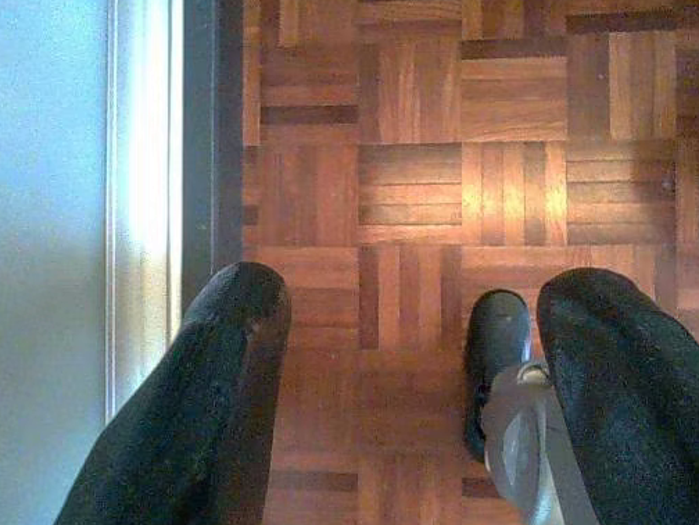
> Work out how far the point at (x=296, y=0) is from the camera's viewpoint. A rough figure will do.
68cm
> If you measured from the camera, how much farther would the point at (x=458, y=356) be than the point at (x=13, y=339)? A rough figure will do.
19cm
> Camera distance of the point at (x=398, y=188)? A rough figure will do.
66cm
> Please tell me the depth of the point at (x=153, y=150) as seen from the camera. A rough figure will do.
60cm
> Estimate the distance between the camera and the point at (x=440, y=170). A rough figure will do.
65cm
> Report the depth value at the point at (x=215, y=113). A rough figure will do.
61cm
